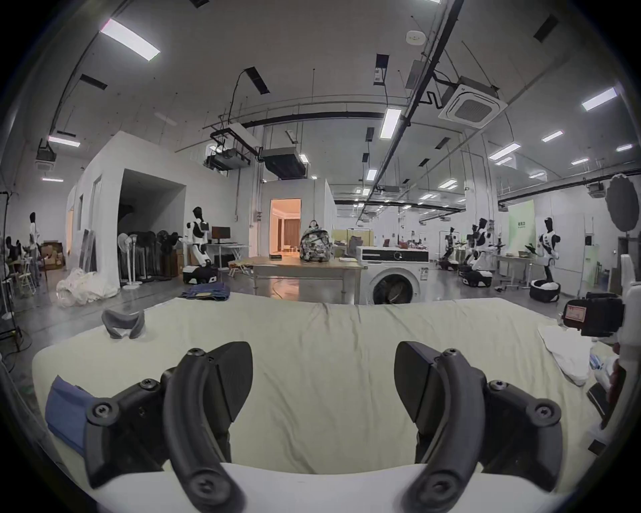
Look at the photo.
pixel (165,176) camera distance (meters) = 3.266
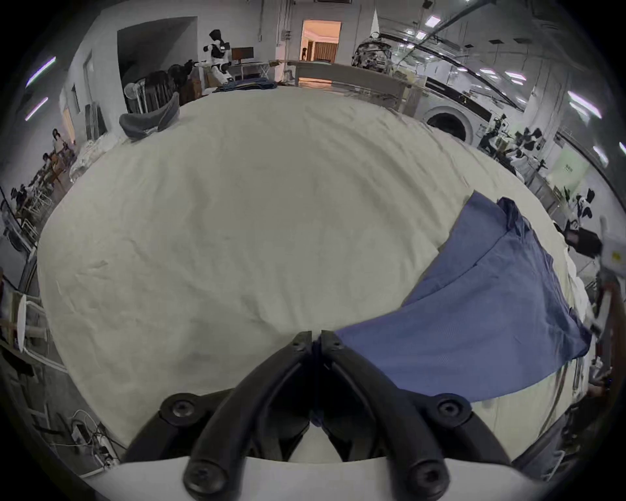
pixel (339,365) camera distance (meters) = 0.083
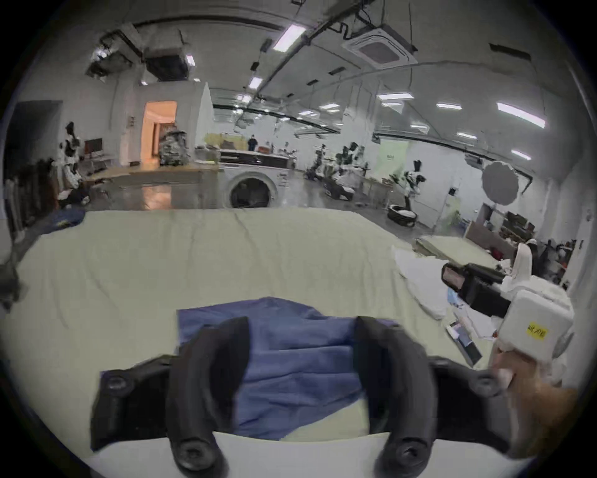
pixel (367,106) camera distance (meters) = 5.287
